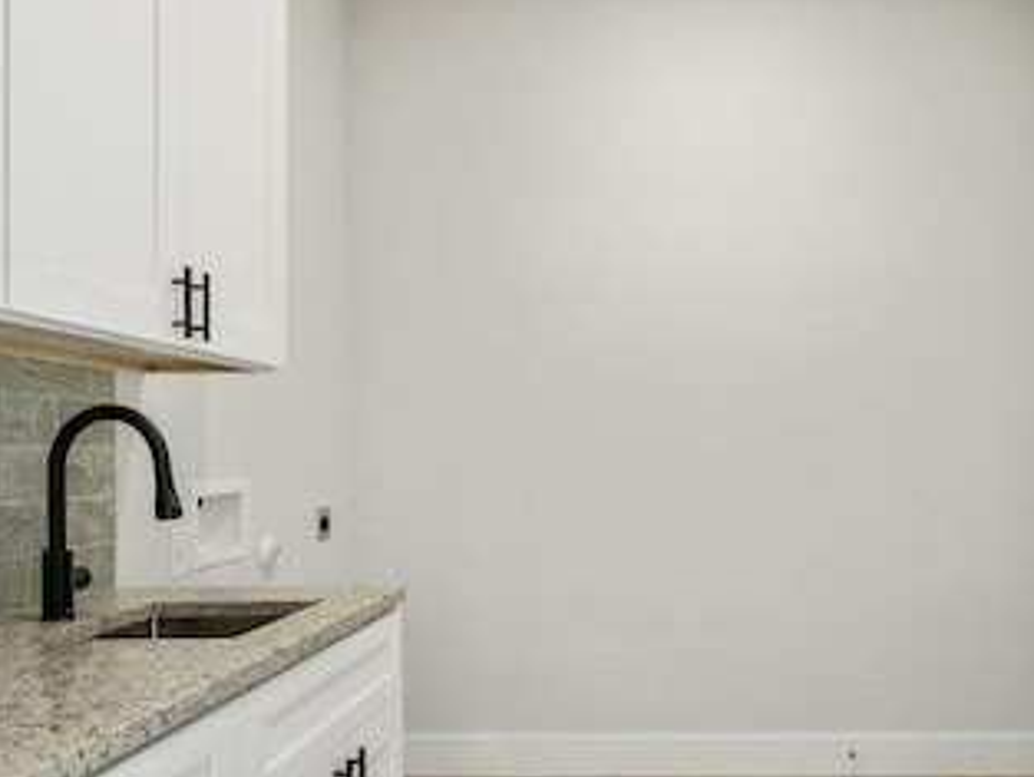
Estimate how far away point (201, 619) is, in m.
2.148
